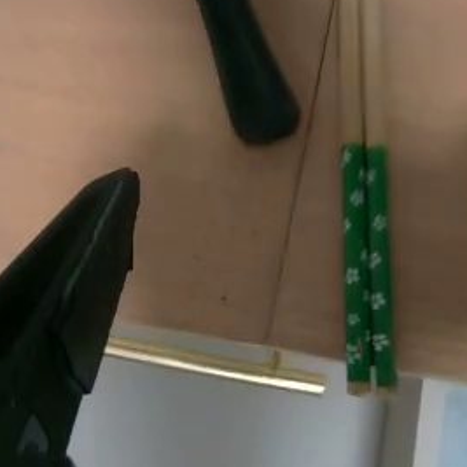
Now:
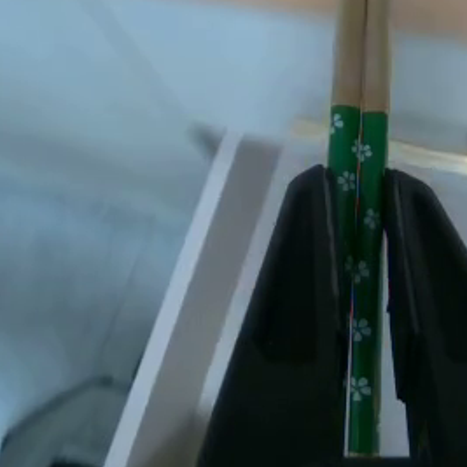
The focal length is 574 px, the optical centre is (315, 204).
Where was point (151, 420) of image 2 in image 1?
out of view
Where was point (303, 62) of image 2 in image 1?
hidden
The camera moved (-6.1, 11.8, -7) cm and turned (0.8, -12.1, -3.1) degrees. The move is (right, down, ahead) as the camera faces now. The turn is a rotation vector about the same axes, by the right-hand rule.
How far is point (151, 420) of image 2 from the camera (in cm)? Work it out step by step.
Same point in image 1: out of view, so can't triangulate
Depth by eye ≈ 49.5 cm
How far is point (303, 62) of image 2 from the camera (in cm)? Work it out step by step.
Same point in image 1: hidden, so can't triangulate
Depth by eye ≈ 36.2 cm
